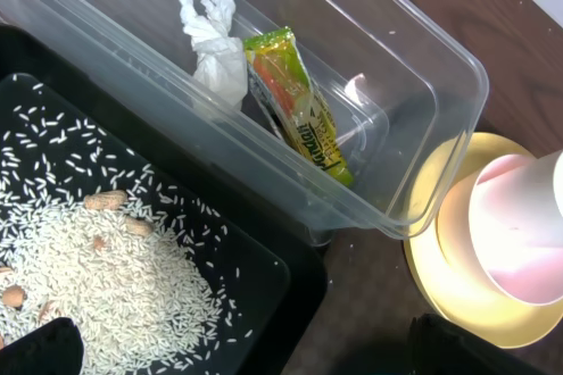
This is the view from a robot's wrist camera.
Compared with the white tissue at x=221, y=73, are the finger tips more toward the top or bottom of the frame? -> The finger tips are closer to the bottom edge than the white tissue at x=221, y=73.
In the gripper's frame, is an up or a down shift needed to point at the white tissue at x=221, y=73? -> It's up in the gripper's frame.
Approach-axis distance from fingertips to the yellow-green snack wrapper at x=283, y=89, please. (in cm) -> That'd be 21.7 cm.
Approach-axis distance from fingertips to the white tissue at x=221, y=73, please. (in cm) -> That'd be 19.8 cm.
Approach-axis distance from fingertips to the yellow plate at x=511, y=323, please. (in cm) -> That'd be 16.7 cm.
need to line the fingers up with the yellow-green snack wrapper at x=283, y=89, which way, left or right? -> From what I can see, right.
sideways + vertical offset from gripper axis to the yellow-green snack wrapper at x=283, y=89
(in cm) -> Shift 3.1 cm right and 2.9 cm up.
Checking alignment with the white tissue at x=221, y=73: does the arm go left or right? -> It's left for the white tissue at x=221, y=73.
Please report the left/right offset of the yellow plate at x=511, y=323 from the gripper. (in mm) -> Probably 231 mm right.
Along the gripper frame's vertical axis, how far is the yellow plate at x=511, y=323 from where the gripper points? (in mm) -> The gripper should go 157 mm down.
